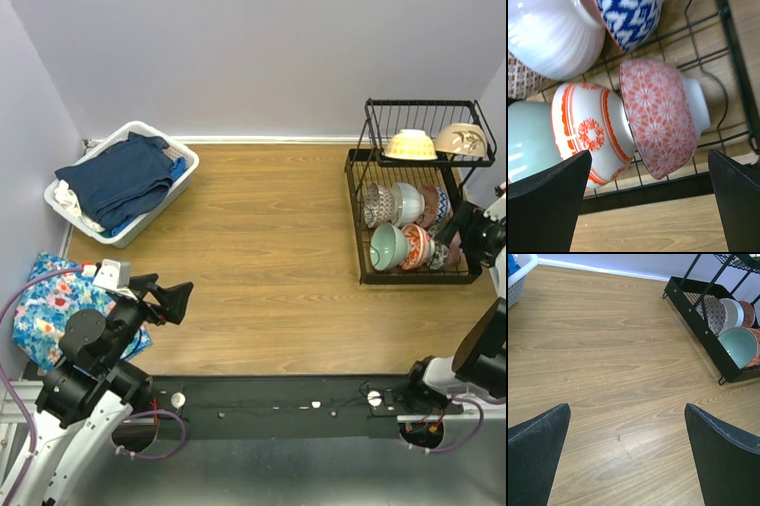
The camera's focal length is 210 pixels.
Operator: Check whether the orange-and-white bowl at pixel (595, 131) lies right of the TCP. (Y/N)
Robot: N
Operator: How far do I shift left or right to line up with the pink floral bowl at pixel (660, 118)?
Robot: Something like 0.9cm right.
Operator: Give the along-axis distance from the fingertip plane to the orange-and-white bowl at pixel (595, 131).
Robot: Close to 2.8cm.
